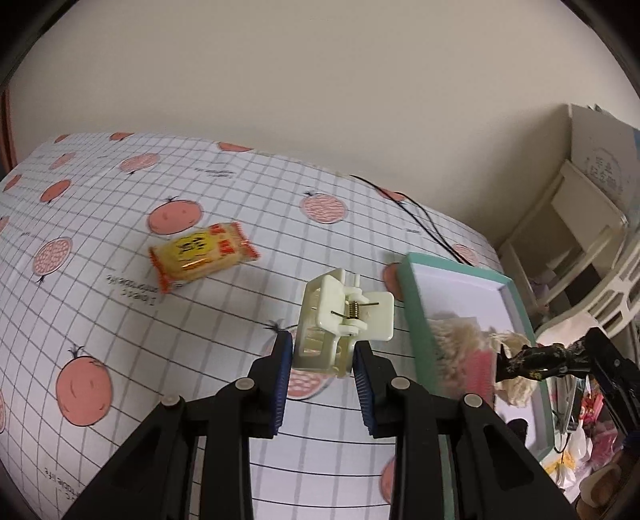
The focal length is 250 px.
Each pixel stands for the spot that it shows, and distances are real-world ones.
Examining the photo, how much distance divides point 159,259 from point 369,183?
1.132 ft

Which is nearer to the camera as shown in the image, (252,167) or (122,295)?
(122,295)

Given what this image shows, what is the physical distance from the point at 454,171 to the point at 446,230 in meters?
0.13

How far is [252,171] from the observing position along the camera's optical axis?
334 mm

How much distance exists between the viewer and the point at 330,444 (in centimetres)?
15.2

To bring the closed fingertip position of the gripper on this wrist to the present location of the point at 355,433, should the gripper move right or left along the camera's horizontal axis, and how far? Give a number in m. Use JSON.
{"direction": "right", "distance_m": 0.029}

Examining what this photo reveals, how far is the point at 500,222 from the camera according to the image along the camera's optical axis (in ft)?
1.48

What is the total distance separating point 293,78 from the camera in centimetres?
30.7

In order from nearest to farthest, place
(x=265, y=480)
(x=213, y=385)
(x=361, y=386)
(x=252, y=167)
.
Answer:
(x=361, y=386) < (x=265, y=480) < (x=213, y=385) < (x=252, y=167)

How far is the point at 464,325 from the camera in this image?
0.22 m

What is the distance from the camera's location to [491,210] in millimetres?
435

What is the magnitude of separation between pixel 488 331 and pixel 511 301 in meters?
0.09

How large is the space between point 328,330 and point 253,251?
15.1 cm

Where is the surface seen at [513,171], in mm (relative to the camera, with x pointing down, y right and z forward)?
(-215, 398, 352)

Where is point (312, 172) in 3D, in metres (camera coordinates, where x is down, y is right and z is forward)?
(-0.166, -0.011, 0.371)

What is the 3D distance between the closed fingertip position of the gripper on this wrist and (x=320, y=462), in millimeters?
102

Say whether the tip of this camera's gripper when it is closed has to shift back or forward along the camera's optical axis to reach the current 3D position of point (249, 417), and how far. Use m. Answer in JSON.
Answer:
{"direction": "back", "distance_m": 0.067}

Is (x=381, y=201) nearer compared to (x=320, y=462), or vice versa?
(x=320, y=462)

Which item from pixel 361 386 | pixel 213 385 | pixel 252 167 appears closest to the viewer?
pixel 361 386

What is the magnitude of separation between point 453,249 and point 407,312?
0.19m

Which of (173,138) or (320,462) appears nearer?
(320,462)

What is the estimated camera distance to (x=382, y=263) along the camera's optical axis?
0.939 ft

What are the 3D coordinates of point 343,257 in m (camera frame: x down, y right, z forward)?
(-0.020, 0.027, 0.274)

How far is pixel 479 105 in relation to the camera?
0.28m

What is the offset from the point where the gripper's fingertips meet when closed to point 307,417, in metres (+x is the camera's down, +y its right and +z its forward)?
(0.071, -0.009, 0.032)

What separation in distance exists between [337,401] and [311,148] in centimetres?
40.1

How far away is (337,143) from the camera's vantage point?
15.48 inches
